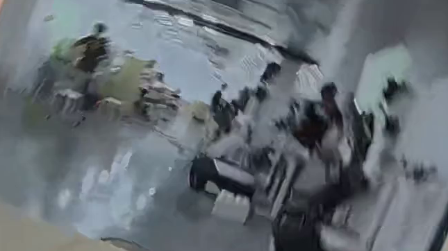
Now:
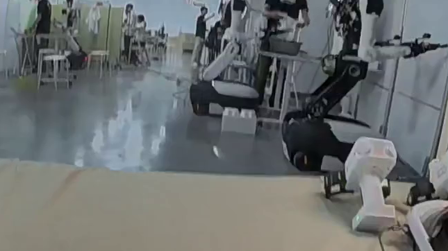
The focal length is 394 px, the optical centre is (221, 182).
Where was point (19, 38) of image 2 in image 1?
[42, 62]
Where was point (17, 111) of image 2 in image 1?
[18, 135]
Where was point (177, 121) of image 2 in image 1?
[169, 189]
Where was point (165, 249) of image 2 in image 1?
out of view
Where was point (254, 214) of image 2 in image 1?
out of view
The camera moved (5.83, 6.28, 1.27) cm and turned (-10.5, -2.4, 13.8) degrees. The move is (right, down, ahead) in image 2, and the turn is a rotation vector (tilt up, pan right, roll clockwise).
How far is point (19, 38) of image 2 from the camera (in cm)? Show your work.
In image 1: (42, 62)
Lens distortion: too large to triangulate
Estimated depth ≈ 599.9 cm
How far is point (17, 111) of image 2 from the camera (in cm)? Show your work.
In image 1: (18, 135)
Lens distortion: too large to triangulate
Estimated depth ≈ 376.1 cm
